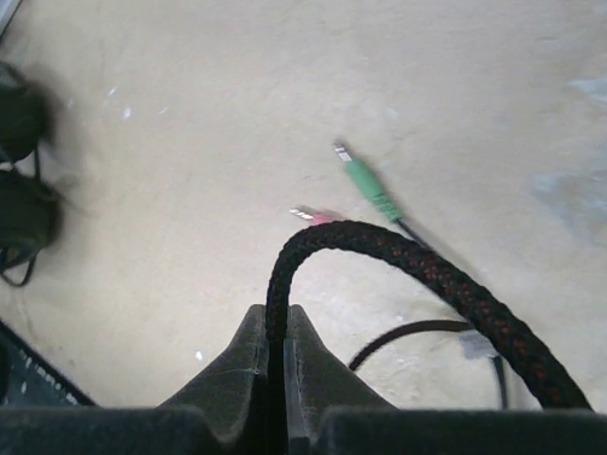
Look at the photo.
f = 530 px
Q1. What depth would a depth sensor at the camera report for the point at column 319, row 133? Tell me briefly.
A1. Its depth is about 0.255 metres.

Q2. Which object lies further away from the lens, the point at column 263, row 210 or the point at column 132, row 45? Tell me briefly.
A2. Farther: the point at column 132, row 45

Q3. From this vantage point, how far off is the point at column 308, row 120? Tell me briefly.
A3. Estimated at 0.259 metres.

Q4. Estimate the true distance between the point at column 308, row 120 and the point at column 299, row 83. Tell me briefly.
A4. 0.018 metres

